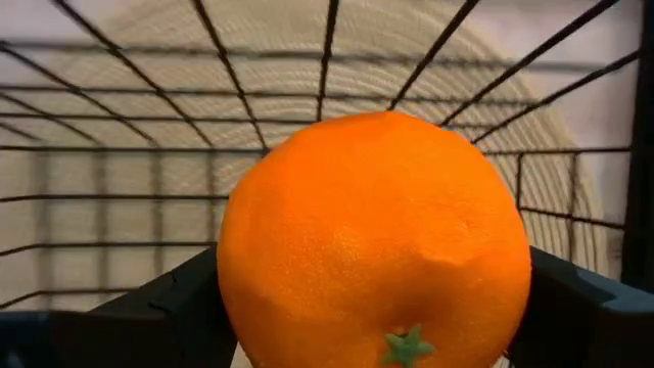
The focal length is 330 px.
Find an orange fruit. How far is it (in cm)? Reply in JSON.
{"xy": [373, 249], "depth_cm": 6.1}
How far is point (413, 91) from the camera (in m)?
0.190
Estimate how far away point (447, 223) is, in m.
0.064
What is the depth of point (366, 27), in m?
0.183
